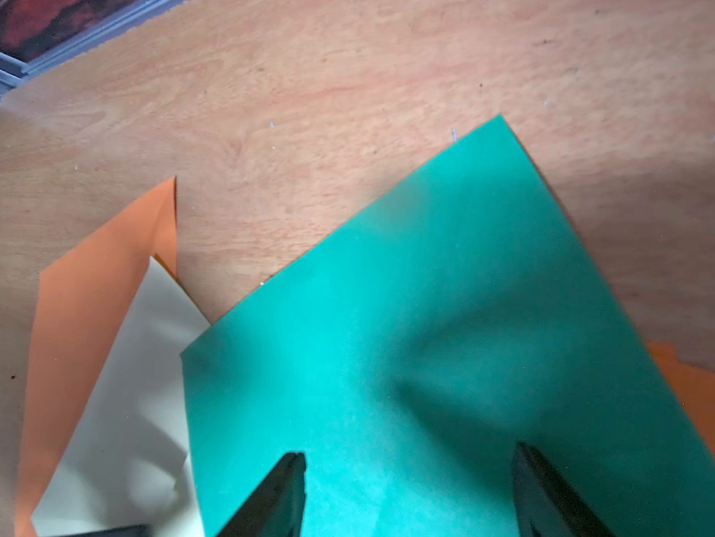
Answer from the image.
lateral correction for the green paper at (x=443, y=337):
right by 0.5 in
the orange paper at (x=90, y=283) left-right relation to gripper:
left
the orange paper at (x=90, y=283) along-axis distance ahead of gripper:
5.8 in
